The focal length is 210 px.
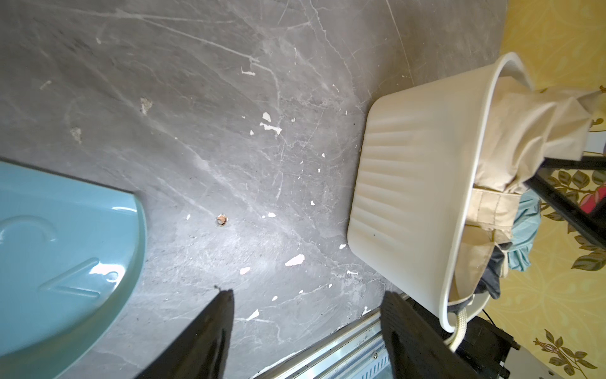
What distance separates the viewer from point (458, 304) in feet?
0.60

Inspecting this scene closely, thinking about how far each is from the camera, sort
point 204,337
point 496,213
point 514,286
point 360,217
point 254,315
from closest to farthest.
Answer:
point 204,337, point 496,213, point 254,315, point 360,217, point 514,286

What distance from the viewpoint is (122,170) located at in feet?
0.50

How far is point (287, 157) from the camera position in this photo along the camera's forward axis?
0.23 metres

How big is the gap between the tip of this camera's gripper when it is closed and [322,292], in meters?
0.22

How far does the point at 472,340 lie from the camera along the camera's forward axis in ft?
1.14

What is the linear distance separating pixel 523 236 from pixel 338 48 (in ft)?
0.88

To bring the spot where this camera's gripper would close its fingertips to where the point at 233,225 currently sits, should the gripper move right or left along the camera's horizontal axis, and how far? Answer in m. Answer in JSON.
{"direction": "left", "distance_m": 0.069}

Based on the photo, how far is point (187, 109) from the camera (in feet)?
0.56

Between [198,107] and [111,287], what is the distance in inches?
5.60

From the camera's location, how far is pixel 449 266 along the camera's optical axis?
0.17m

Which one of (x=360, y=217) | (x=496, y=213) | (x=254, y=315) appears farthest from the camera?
(x=360, y=217)

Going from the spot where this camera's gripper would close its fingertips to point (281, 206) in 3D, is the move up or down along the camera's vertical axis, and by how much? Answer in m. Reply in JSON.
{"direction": "up", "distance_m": 0.027}

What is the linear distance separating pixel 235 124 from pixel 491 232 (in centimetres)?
23.6

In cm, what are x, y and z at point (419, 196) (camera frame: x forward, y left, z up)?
(20.0, -10.9, -1.2)

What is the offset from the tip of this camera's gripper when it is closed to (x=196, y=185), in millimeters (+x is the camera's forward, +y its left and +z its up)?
(86, 93, 49)

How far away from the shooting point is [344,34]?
9.65 inches

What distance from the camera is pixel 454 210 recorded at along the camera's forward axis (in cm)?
17.2

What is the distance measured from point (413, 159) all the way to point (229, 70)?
0.19m

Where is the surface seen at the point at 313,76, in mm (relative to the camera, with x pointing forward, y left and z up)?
(230, -10, 109)

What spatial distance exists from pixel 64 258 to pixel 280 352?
9.24 inches

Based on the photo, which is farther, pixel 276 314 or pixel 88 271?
pixel 276 314

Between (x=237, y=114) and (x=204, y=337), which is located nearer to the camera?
(x=204, y=337)

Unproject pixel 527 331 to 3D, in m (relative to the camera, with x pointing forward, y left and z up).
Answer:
(0.537, -0.569, -0.353)

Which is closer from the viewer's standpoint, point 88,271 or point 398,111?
point 88,271

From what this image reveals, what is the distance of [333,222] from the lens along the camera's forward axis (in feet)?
0.92

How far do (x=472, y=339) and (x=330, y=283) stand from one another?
0.27m
